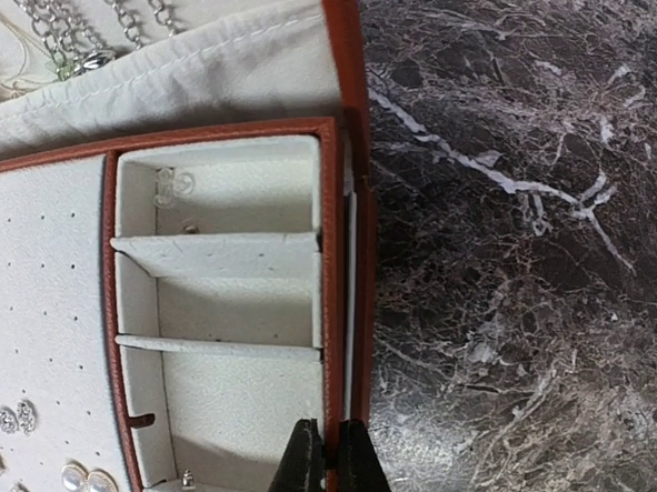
Which of the spot at (105, 9) and the spot at (456, 323) is at the front, depth-wise?
Answer: spot at (105, 9)
Which is farther away in this picture, the spot at (230, 338) or the spot at (466, 87)?
Answer: spot at (466, 87)
Find the distance between the spot at (239, 312) and the spot at (230, 338). Report lengths in cm.
Answer: 0.8
How far away from the viewer does the spot at (92, 424) sit? Report lengths in cm.
Answer: 8.9
how far away is the spot at (269, 399) from the spot at (105, 9)
Report lengths in cm.
Answer: 11.3
How far is the spot at (466, 87) away from the spot at (456, 323)? Report lengths in cm.
Answer: 12.0
Distance of the spot at (269, 399) from the lens? Report lengths in cm.
Answer: 9.6
